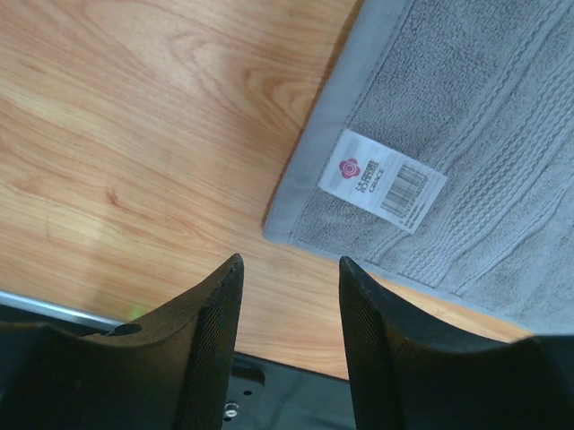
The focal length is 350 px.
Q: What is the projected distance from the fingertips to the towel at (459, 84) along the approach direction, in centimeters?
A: 5.7 centimeters.
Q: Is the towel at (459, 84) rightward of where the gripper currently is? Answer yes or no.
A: Yes.
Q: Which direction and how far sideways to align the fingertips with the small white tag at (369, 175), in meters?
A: Right 0.038 meters.
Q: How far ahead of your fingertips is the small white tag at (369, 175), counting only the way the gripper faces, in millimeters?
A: 44 millimeters.
